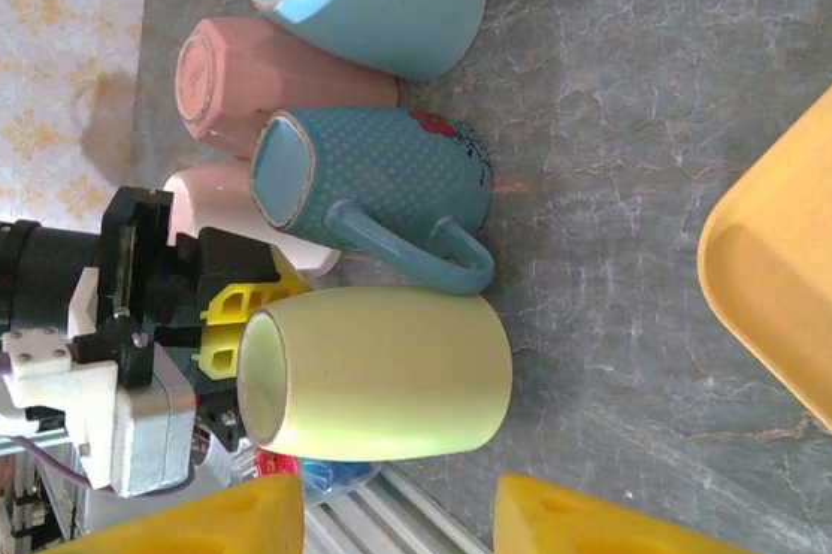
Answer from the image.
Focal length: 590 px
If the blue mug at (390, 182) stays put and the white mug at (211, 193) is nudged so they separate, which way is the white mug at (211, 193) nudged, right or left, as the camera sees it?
left
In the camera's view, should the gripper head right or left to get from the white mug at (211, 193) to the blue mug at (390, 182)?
right
